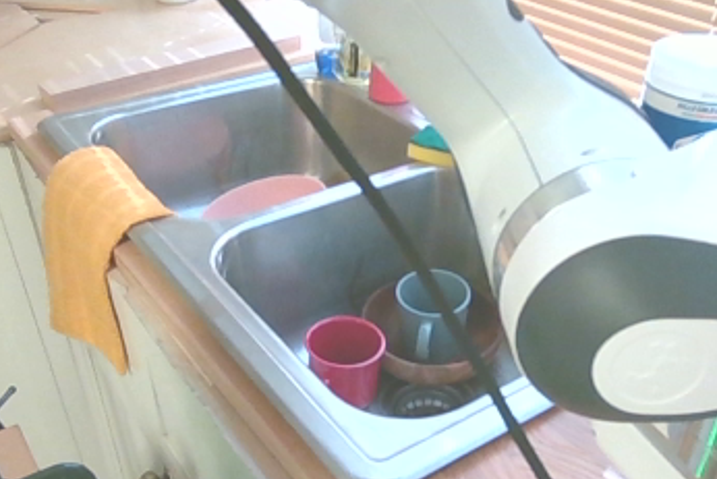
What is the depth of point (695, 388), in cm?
29.6
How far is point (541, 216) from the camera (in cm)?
30.9
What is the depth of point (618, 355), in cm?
28.9
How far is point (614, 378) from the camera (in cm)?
29.5
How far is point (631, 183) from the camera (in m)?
0.30
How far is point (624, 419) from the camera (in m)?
0.31
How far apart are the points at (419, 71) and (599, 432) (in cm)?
25.4
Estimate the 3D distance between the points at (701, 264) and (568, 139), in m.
0.09
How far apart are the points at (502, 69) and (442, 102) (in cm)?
2.9
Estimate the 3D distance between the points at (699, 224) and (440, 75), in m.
0.13
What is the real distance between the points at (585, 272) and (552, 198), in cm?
4.3
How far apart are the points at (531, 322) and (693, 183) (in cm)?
7.5
